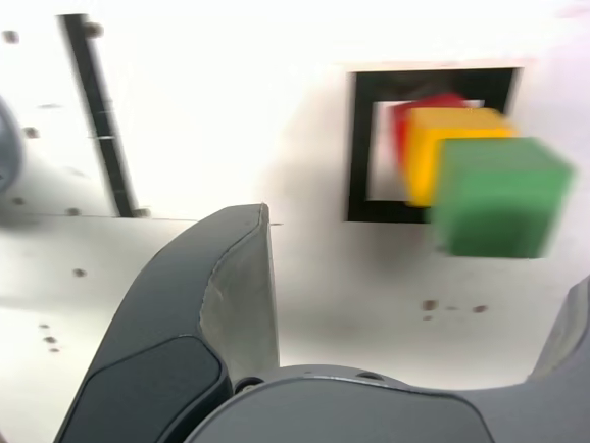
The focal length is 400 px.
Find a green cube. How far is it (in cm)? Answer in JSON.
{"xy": [502, 186], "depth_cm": 15.0}
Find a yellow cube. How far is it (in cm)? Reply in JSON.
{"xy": [432, 125], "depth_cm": 18.8}
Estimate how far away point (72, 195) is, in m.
0.332
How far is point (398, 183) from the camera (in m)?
0.281
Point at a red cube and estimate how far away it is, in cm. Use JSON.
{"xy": [447, 99], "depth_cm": 23.4}
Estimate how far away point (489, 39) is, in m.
0.228
